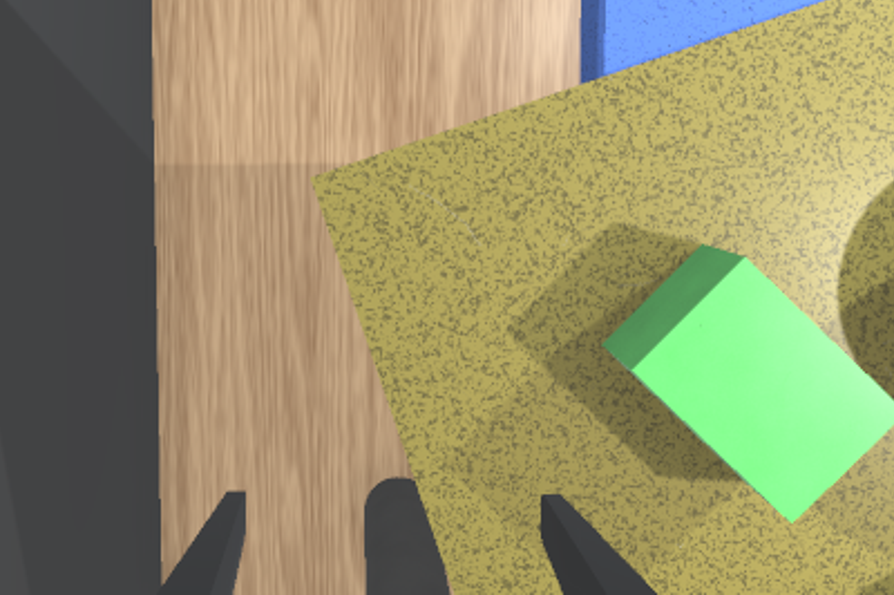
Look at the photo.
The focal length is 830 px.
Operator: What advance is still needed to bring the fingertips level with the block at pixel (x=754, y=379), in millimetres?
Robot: 102 millimetres.
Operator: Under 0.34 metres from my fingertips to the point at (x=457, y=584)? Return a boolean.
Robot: True
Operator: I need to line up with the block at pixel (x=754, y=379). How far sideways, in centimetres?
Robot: Right by 12 centimetres.
